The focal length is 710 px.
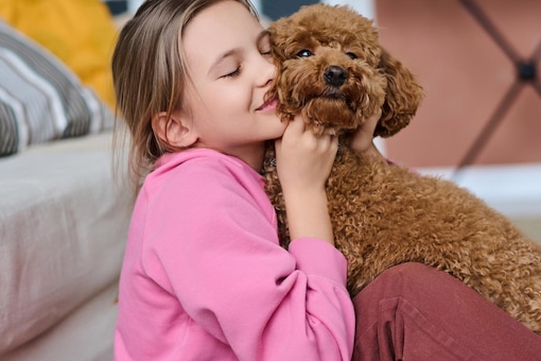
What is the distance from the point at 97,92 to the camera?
7.27 feet

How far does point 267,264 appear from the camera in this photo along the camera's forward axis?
84 centimetres

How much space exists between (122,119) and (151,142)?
11 cm

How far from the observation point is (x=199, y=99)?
100 centimetres

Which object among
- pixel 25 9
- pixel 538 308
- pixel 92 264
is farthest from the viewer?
pixel 25 9

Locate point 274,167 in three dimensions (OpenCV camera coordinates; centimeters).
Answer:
(1, -2, 105)

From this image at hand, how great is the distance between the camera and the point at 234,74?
997 mm

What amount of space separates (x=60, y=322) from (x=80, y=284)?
76 millimetres

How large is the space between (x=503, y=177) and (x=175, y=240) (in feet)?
7.98

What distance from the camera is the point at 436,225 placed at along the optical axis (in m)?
0.95

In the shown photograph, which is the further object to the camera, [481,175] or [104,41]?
[481,175]

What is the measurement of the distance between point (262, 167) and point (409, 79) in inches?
10.1

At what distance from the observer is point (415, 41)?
2.98 meters

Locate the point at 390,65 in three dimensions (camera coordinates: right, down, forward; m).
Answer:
(0.17, -0.17, 1.02)

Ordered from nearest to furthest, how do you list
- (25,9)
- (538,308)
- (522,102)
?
1. (538,308)
2. (25,9)
3. (522,102)

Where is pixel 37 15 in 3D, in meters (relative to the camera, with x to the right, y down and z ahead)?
(-0.77, -0.54, 2.36)

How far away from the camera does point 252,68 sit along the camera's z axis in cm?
99

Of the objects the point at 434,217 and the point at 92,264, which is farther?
the point at 92,264

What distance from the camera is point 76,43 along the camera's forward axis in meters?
2.33

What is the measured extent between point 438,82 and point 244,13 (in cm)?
210

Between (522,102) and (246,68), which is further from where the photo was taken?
(522,102)

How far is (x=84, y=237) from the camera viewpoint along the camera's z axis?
1.32 m

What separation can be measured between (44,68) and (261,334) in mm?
1355
